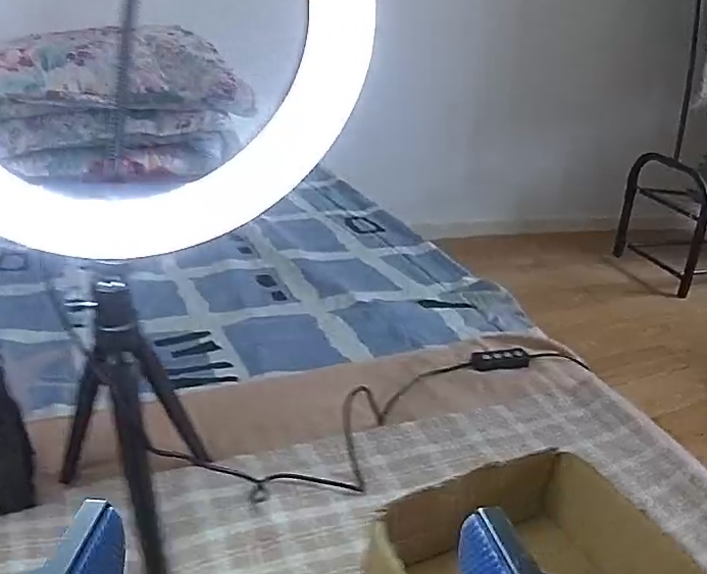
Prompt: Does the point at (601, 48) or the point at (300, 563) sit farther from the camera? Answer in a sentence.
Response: In terms of distance to the camera, between the point at (601, 48) and the point at (300, 563) the larger belongs to the point at (601, 48).

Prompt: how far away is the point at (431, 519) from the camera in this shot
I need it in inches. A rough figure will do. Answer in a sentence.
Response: The photo places the point at (431, 519) at a depth of 15 inches.

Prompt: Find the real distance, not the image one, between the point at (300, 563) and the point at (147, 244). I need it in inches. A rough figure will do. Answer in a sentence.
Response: A straight line from the point at (300, 563) to the point at (147, 244) would be 9 inches long.

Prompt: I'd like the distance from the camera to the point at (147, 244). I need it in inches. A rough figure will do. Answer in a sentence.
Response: The range from the camera to the point at (147, 244) is 13 inches.

